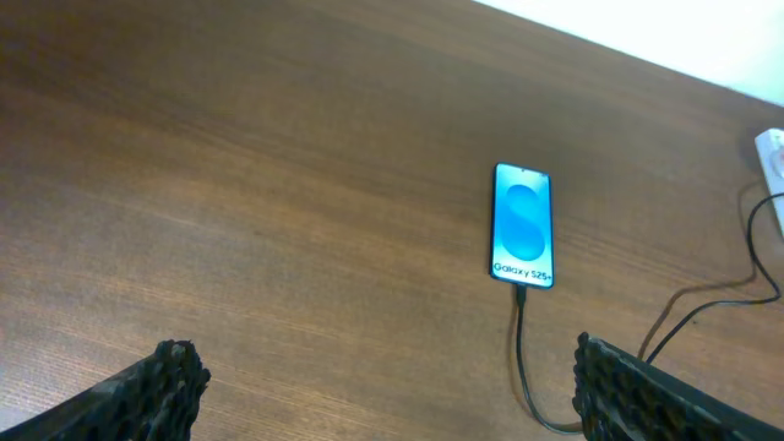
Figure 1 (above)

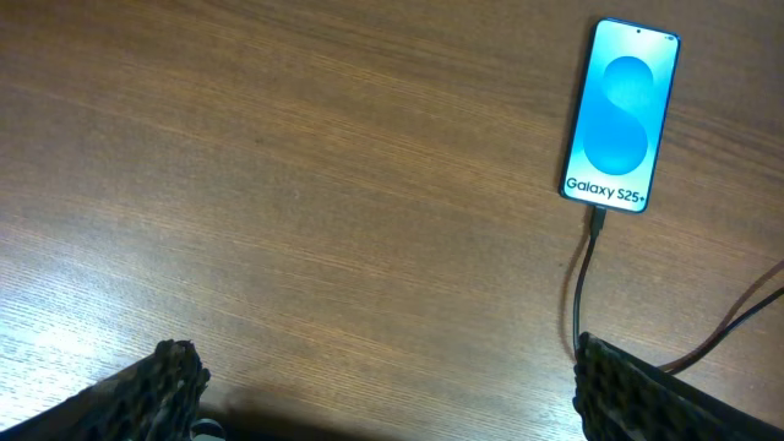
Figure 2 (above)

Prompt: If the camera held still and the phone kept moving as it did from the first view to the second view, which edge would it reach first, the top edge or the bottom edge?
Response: The top edge

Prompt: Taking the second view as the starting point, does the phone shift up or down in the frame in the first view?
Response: Down

